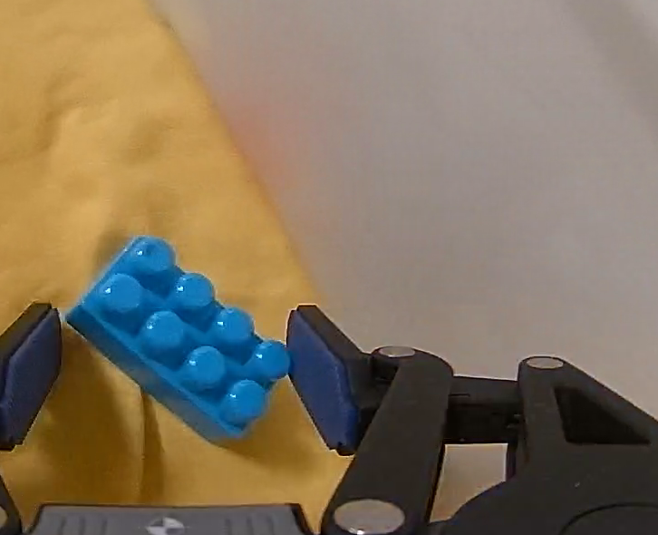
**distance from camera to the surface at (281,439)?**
It's roughly 17.4 centimeters from the lens.

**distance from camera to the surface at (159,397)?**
It's roughly 15.3 centimeters from the lens.

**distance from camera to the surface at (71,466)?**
It's roughly 14.2 centimeters from the lens.

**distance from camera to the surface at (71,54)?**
It's roughly 18.3 centimeters from the lens.

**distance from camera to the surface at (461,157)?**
It's roughly 14.5 centimeters from the lens.

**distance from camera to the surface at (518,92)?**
It's roughly 12.7 centimeters from the lens.

